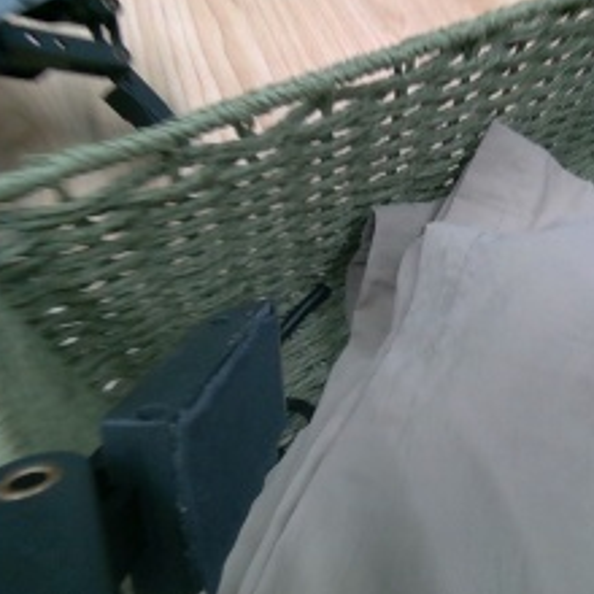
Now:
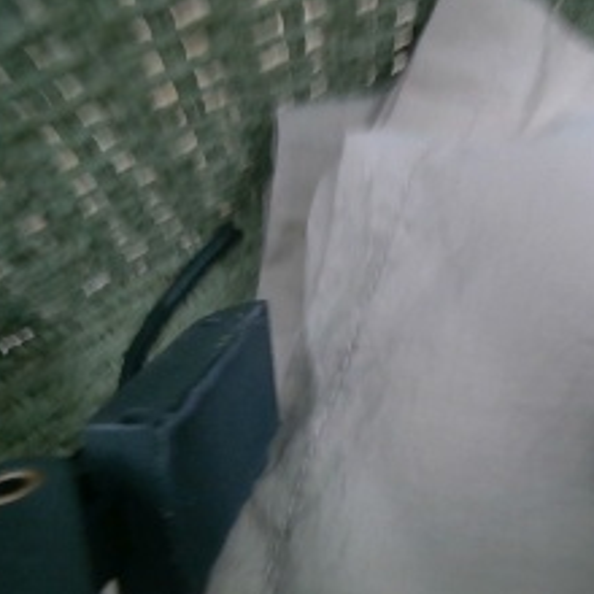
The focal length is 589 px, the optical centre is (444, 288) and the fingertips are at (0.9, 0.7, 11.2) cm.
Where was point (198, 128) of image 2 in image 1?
[325, 215]
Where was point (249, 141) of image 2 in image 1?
[349, 227]
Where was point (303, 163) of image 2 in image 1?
[390, 241]
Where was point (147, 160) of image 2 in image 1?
[292, 234]
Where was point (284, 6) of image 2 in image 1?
[391, 146]
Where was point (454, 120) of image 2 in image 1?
[488, 218]
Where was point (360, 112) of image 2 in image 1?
[426, 210]
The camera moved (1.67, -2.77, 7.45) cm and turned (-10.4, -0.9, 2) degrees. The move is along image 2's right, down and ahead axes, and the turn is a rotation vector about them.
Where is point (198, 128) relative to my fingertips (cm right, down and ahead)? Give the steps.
Same point in image 1: (325, 215)
Lens distortion: small
With the camera's turn undone = (325, 215) rotated by (10.4, 0.9, -2) degrees = (326, 107)
Disparity in x = 326 - 198 = 128 px
Pixels from centre = 326 - 444 = -118 px
Depth = (focal length · move right - pixels from centre · move ahead) / disparity = (589 · 1.67 - (-118) · 7.45) / 128 = (983.63 - (-879.1)) / 128 = 1862.73 / 128 = 14.6 cm
Right of the camera = (x - centre x) · depth / focal length = (198 - 444) · 14.6 / 589 = -6.1 cm
Down from the camera = (y - centre y) · depth / focal length = (128 - 288) · 14.6 / 589 = -4.0 cm
Offset = (right, down, depth) - fingertips = (-6.1, -4.0, 14.6) - (0.9, 0.7, 11.2) = (-7.0, -4.7, 3.4) cm
Would the fingertips close on that exact spot? no
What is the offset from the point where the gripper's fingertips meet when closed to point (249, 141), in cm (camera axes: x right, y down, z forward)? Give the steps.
Same point in image 1: (349, 227)
Lens distortion: small
With the camera's turn undone = (349, 227) rotated by (10.4, 0.9, -2) degrees = (351, 119)
Disparity in x = 351 - 249 = 102 px
Pixels from centre = 351 - 444 = -93 px
Depth = (focal length · move right - pixels from centre · move ahead) / disparity = (589 · 1.67 - (-93) · 7.45) / 102 = (983.63 - (-692.85)) / 102 = 1676.48 / 102 = 16.4 cm
Right of the camera = (x - centre x) · depth / focal length = (249 - 444) · 16.4 / 589 = -5.4 cm
Down from the camera = (y - centre y) · depth / focal length = (141 - 288) · 16.4 / 589 = -4.1 cm
Offset = (right, down, depth) - fingertips = (-5.4, -4.1, 16.4) - (0.9, 0.7, 11.2) = (-6.3, -4.8, 5.2) cm
Would the fingertips close on that exact spot? no
